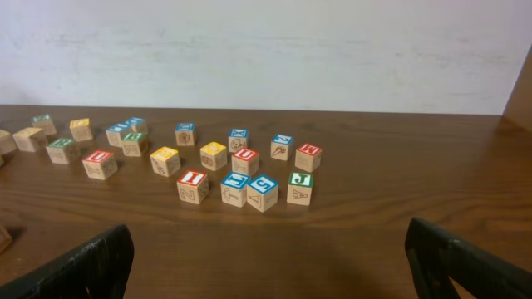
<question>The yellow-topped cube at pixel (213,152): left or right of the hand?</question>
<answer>left</answer>
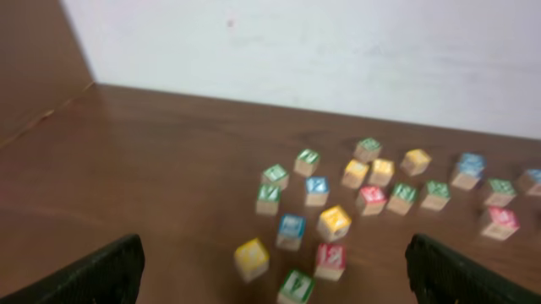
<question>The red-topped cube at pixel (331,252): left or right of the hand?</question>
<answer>right</answer>
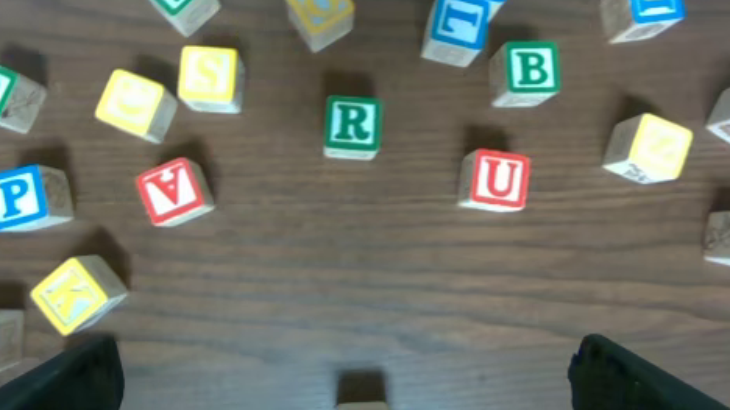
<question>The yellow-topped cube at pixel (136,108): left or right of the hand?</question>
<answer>left</answer>
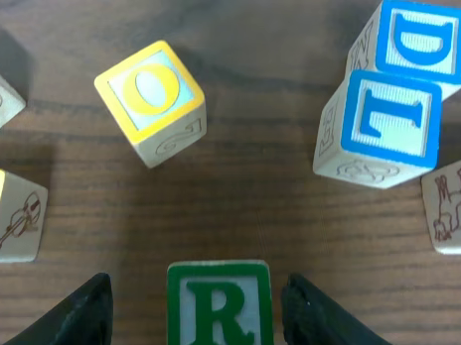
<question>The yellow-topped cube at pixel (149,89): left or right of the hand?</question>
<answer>left</answer>
